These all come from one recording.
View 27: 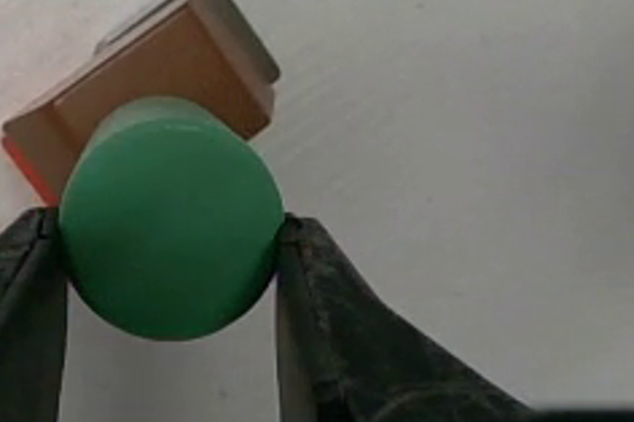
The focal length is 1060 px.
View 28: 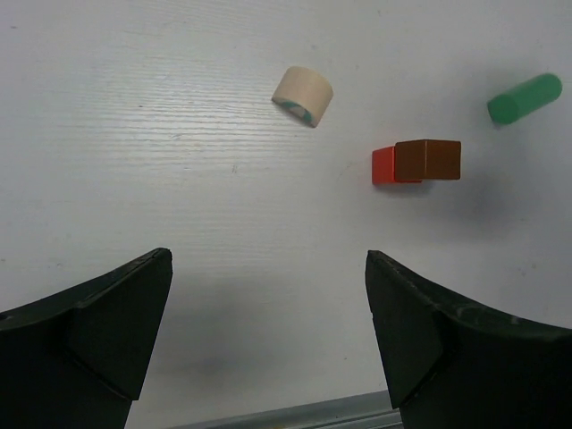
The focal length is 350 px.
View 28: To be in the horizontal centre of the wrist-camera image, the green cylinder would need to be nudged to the left.
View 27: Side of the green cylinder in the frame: left.
